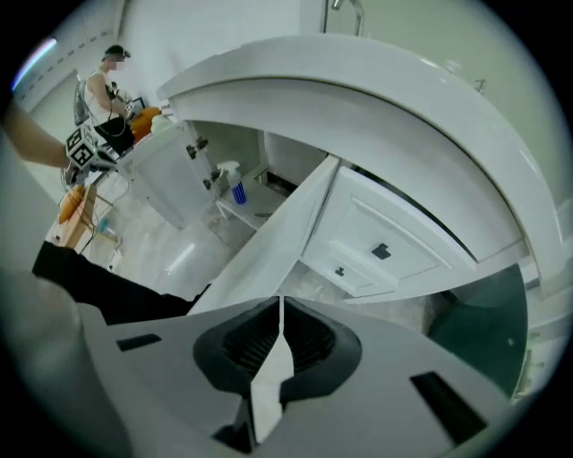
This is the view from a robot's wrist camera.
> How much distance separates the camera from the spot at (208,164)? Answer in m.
0.534
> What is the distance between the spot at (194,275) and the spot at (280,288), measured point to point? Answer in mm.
530
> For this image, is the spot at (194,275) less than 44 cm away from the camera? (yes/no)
no
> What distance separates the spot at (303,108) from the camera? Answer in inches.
5.7
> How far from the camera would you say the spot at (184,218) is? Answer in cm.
60.2
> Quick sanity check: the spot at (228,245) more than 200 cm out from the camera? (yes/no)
no
